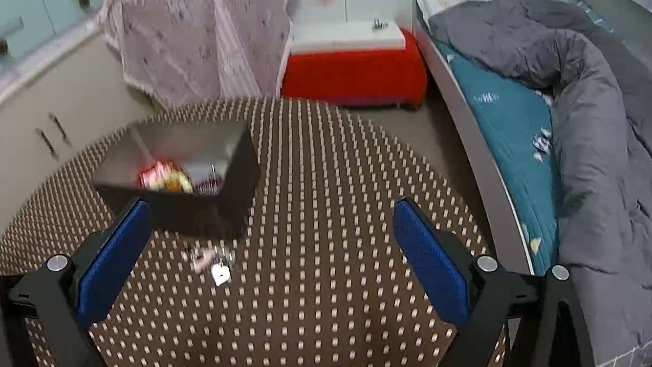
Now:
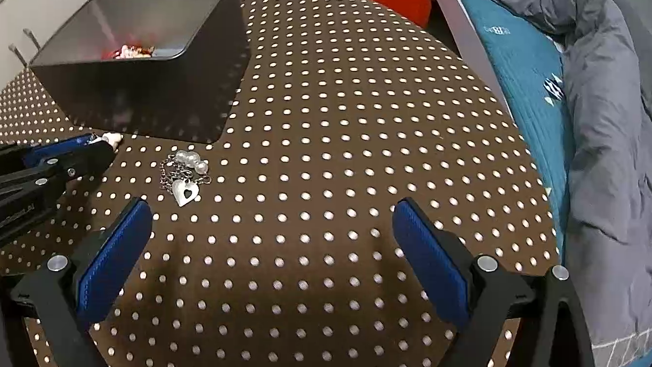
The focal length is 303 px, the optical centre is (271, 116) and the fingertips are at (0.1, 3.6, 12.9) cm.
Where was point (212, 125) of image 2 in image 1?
[237, 228]
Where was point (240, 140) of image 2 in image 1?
[258, 241]
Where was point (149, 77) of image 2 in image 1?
[192, 203]
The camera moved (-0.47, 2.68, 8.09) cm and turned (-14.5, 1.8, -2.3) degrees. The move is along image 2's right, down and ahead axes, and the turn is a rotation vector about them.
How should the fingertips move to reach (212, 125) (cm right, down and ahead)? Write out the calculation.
In image 1: (237, 228)
Lens distortion: too large to triangulate
Estimated depth: about 18.3 cm
Right of the camera = (x - centre x) * depth / focal length = (212 - 271) * 18.3 / 303 = -3.6 cm
Down from the camera = (y - centre y) * depth / focal length = (125 - 116) * 18.3 / 303 = 0.5 cm
Offset = (right, down, depth) - fingertips = (-3.6, 0.5, 18.3) - (0.1, 3.6, 12.9) = (-3.7, -3.1, 5.4) cm
Between the fingers? no
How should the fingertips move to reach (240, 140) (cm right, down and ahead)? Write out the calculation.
In image 1: (258, 241)
Lens distortion: too large to triangulate
Estimated depth: about 18.5 cm
Right of the camera = (x - centre x) * depth / focal length = (240 - 271) * 18.5 / 303 = -1.9 cm
Down from the camera = (y - centre y) * depth / focal length = (140 - 116) * 18.5 / 303 = 1.5 cm
Offset = (right, down, depth) - fingertips = (-1.9, 1.5, 18.5) - (0.1, 3.6, 12.9) = (-2.0, -2.1, 5.6) cm
Between the fingers? no
